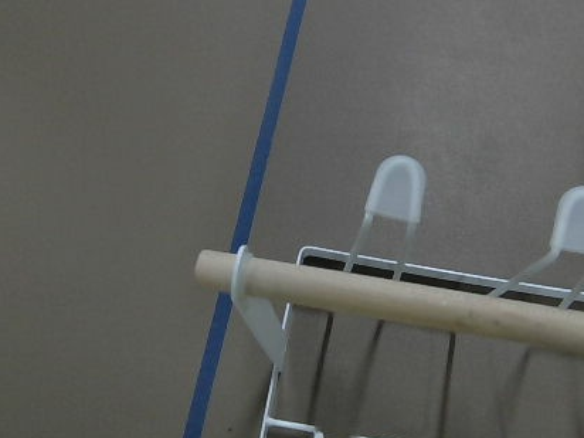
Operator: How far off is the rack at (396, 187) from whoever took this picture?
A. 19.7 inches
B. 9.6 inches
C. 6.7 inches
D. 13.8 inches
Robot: B
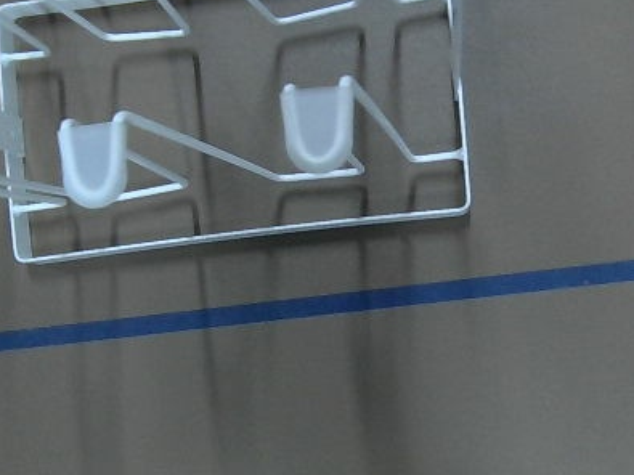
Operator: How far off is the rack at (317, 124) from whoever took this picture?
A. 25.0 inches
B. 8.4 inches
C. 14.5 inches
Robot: B
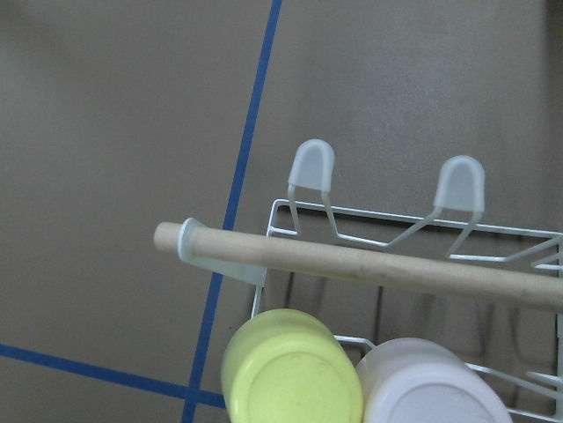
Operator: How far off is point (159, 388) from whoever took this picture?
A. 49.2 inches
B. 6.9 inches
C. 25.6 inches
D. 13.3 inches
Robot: D
